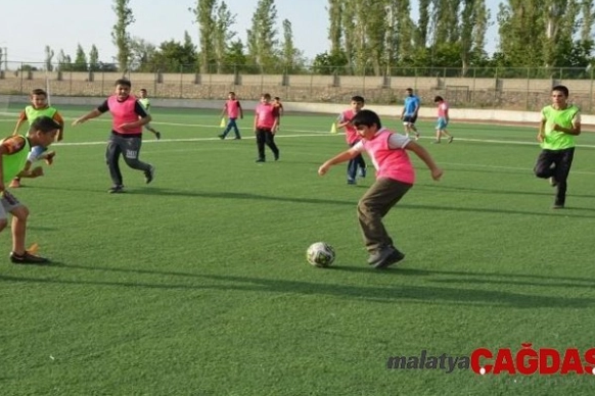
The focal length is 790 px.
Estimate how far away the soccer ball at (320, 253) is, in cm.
736.7
